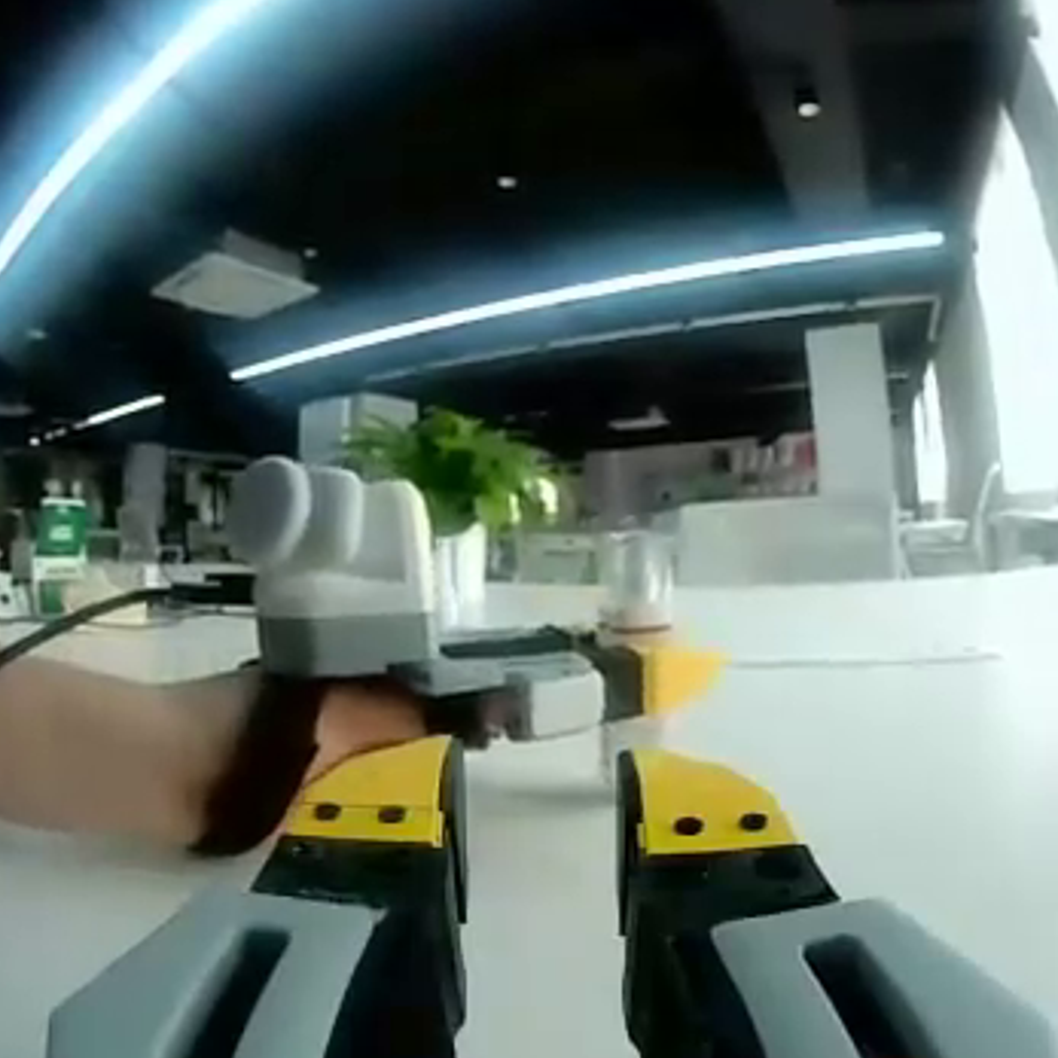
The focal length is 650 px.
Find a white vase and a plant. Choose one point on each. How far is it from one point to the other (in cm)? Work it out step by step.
White vase: pixel (464, 550), depth: about 102.0 cm
Plant: pixel (471, 468), depth: about 96.8 cm
Difference in the image plane: about 13.6 cm
Depth difference = 102.0 - 96.8 = 5.2 cm
Distance = sqrt(difference in the image plane^2 + depth difference^2) = sqrt(13.6^2 + 5.2^2) = 14.6 cm
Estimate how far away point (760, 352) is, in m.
5.245
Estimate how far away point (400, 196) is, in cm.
328.5
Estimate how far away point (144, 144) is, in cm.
248.5
